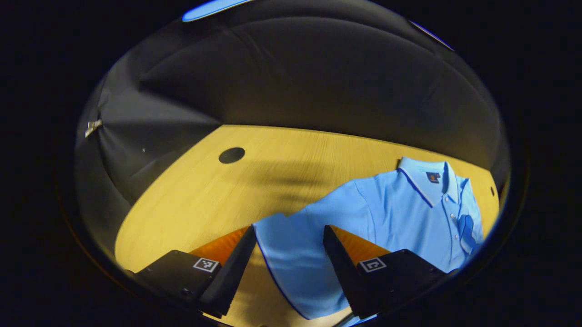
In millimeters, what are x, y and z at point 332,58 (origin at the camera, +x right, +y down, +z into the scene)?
(54, -174, 147)

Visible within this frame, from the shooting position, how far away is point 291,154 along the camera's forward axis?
9.50 inches

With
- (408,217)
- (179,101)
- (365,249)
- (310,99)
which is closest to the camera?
(365,249)

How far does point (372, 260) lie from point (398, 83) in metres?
0.25

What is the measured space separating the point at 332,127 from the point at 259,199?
0.21 m

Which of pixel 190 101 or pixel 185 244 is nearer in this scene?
pixel 185 244

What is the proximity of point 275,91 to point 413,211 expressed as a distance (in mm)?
312

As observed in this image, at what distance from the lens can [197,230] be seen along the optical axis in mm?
133

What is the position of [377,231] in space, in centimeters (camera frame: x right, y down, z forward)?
(9.7, 8.6, 13.5)

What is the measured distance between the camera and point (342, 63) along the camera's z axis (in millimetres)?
150

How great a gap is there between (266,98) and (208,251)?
11.04 inches

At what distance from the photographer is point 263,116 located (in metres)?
0.30

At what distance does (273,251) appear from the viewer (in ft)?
0.40

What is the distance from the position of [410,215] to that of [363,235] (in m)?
0.08

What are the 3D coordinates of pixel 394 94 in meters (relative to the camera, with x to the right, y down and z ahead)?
(0.161, -0.131, 0.165)

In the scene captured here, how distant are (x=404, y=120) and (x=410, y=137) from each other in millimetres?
59

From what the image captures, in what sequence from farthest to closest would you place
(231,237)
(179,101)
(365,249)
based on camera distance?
(179,101) > (231,237) > (365,249)

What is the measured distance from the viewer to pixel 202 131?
14.06 inches

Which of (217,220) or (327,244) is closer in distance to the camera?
(327,244)

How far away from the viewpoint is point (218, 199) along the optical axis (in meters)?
0.17

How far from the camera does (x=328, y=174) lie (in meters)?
0.21

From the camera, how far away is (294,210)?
16.4cm
